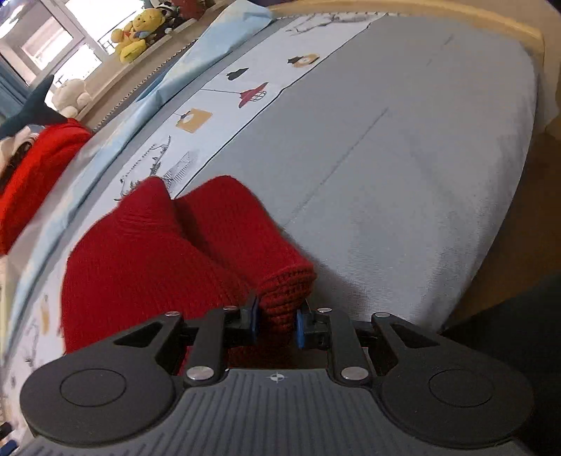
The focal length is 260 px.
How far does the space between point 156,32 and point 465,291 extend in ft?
5.357

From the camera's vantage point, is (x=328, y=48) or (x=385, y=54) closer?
(x=385, y=54)

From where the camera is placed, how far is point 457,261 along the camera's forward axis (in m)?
0.178

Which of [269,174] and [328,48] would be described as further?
[328,48]

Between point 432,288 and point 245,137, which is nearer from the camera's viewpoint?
point 432,288

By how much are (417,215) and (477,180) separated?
0.079 meters

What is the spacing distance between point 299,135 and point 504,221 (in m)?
0.263

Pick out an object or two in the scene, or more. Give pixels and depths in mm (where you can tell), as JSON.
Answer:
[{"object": "yellow plush bear", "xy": [135, 33], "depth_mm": 929}, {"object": "red knitted garment", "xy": [168, 253]}, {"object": "grey bedspread", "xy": [403, 175], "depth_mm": 237}]

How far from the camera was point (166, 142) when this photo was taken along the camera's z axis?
0.502m

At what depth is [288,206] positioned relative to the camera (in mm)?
277

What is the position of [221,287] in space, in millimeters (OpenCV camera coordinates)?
(-35, 31, 154)

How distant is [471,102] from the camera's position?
0.786 ft

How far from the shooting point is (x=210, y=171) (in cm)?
37.0

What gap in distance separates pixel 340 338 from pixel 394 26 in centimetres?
64.2

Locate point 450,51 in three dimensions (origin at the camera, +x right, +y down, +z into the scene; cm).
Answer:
(30.1, -32.4, 30.0)

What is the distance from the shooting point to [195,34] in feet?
3.468

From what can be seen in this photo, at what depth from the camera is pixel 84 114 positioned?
944 millimetres

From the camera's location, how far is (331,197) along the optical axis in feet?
0.851
